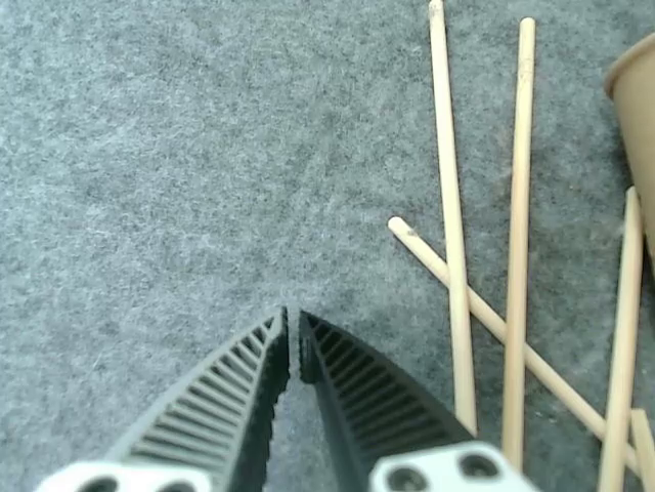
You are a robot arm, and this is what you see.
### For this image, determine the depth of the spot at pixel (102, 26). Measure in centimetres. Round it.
17 centimetres

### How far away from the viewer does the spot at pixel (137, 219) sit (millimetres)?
156 millimetres

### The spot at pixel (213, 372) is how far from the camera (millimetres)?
102 millimetres

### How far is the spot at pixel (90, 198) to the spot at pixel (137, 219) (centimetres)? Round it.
2 centimetres

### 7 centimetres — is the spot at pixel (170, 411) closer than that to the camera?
No

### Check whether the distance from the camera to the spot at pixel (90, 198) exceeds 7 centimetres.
Yes

